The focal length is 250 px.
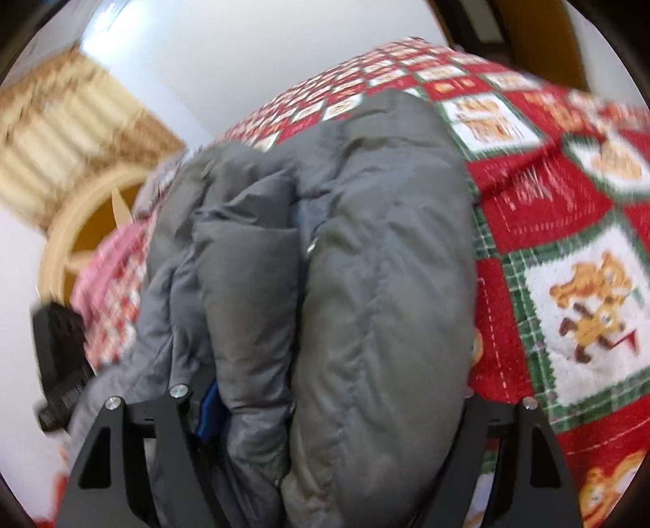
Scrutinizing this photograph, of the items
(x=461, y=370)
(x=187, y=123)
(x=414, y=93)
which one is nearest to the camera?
(x=461, y=370)

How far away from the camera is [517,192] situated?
121 mm

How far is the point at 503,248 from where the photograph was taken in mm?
114

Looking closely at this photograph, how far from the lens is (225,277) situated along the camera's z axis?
9.2 cm

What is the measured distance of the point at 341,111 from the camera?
1.141 feet

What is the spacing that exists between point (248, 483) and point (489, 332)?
0.132 m

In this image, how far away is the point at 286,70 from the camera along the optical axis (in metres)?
1.482

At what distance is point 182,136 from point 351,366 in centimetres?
242.9

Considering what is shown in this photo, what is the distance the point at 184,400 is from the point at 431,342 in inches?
3.43

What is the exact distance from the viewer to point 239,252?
94 mm

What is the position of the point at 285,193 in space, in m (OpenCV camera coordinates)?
(-0.016, -0.042, 0.120)

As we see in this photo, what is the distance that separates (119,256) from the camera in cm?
79.4

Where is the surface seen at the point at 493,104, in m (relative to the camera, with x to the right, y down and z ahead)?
(0.197, -0.193, 0.173)

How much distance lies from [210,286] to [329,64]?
212.3 centimetres

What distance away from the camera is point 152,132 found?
1402 millimetres

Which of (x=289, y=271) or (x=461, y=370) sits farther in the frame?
(x=289, y=271)

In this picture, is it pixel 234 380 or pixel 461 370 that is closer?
pixel 461 370
